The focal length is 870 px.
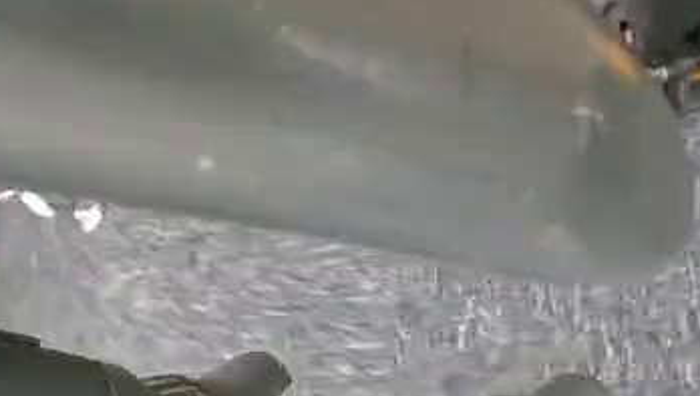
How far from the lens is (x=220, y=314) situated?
3.080 feet

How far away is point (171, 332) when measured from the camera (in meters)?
0.99

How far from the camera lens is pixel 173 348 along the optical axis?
991mm

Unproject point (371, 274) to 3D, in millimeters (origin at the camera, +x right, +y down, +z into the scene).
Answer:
(20, 70, 802)

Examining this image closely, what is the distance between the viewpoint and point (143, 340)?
1.03 metres

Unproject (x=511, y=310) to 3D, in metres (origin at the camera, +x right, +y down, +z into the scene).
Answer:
(0.132, 0.092, 0.706)

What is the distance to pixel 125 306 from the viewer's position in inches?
41.31

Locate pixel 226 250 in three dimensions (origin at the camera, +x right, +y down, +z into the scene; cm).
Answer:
(-13.1, 5.5, 93.2)

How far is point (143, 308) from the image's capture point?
102.6 centimetres

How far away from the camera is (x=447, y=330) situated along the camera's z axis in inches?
29.41

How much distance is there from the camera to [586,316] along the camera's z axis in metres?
0.66

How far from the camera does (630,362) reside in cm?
63.8
